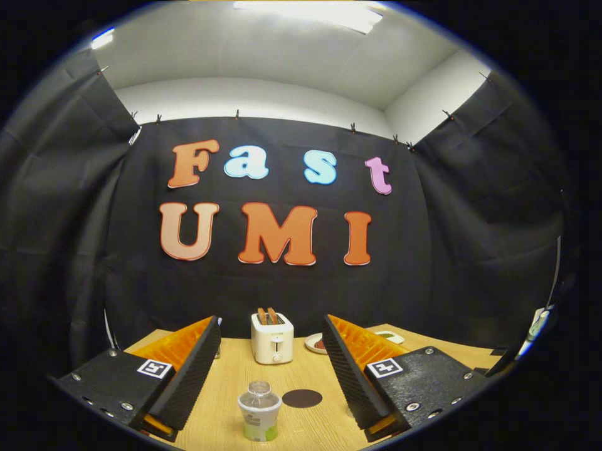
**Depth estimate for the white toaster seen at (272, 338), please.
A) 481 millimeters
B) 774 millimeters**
A

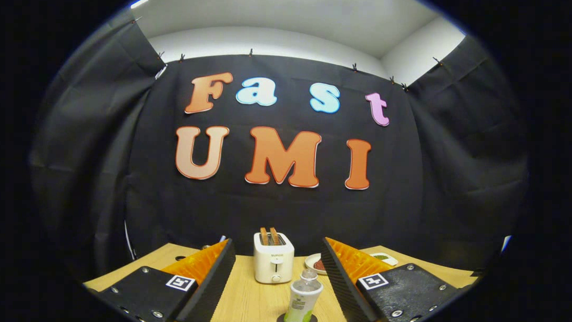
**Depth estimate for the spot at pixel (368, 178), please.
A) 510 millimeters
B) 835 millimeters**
B

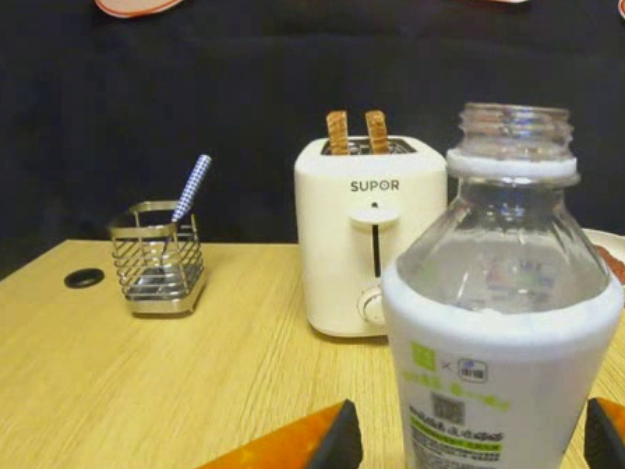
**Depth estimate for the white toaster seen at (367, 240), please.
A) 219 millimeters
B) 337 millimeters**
B

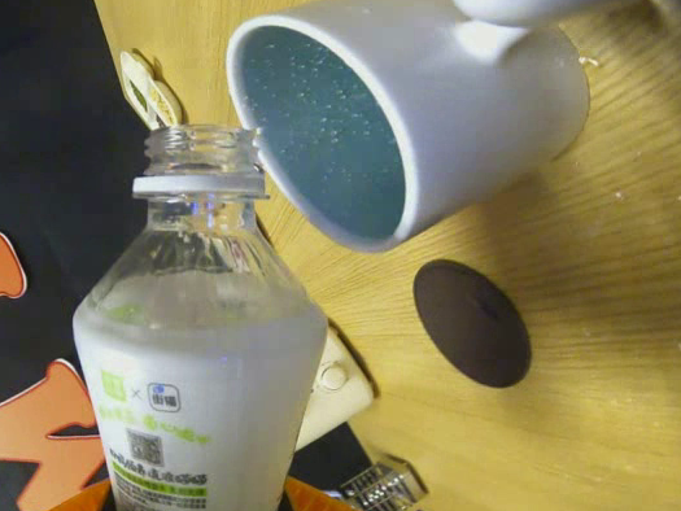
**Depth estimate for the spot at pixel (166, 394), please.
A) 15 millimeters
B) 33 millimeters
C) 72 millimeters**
C

